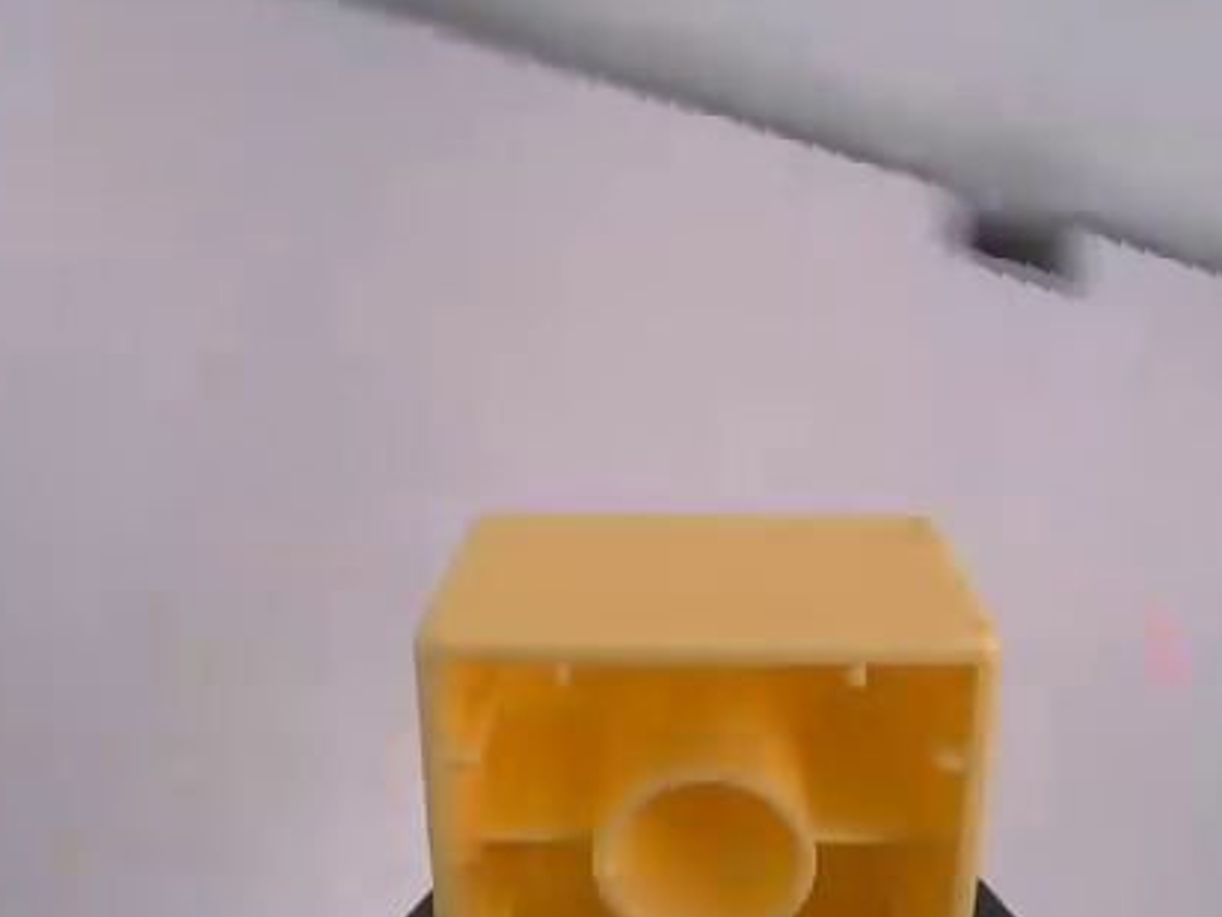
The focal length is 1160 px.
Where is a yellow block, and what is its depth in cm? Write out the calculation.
Location: (707, 592)
Endpoints: (431, 860), (980, 860)
Span in pixels = 980 - 431 = 549 px
Actual span ~ 3.2 cm
Distance from the camera = focal length * actual span / span in pixels = 1160 * 3.2 / 549 = 6.8 cm
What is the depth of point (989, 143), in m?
0.447
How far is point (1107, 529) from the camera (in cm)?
42.9
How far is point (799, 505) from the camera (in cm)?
36.9
